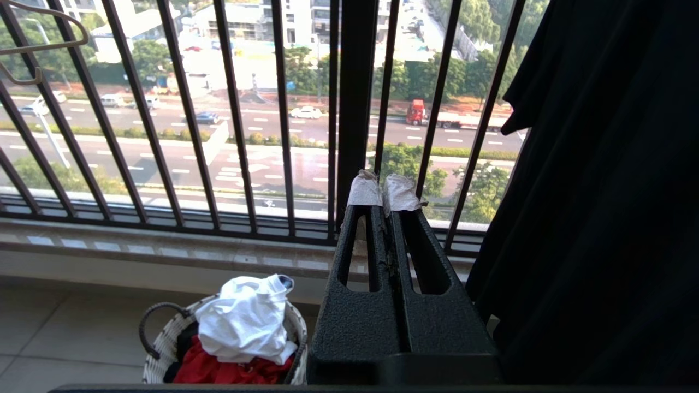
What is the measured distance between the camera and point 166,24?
810 millimetres

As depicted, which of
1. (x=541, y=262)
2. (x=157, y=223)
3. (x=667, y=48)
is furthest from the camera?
(x=157, y=223)

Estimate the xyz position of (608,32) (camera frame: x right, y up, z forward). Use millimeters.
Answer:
(287, 175, 398)

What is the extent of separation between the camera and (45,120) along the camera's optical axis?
1.006 metres

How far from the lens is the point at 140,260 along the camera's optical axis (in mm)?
1159

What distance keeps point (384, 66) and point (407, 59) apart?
0.056m

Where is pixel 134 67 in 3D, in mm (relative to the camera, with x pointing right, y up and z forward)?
(-533, 303, 883)

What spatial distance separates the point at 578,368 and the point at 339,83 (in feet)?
2.373

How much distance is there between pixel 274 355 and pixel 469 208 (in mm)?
693

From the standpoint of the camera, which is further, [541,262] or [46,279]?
[46,279]

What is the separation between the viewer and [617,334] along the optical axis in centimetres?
41.4

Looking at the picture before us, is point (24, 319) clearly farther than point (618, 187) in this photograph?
Yes

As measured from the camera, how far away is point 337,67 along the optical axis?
0.851 m

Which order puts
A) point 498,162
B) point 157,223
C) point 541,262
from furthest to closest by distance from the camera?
point 157,223 → point 498,162 → point 541,262

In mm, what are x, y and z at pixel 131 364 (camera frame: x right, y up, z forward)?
(-706, -564, 1140)

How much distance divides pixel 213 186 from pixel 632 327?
3.435 ft

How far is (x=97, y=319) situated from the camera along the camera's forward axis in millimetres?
1248

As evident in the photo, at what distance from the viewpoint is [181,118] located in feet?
3.177

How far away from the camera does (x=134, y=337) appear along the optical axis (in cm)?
120.8

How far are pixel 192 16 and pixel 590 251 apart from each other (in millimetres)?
874

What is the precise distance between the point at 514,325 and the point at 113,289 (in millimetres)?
1346

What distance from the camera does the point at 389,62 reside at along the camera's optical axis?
0.819 m

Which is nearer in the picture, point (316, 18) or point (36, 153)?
point (316, 18)
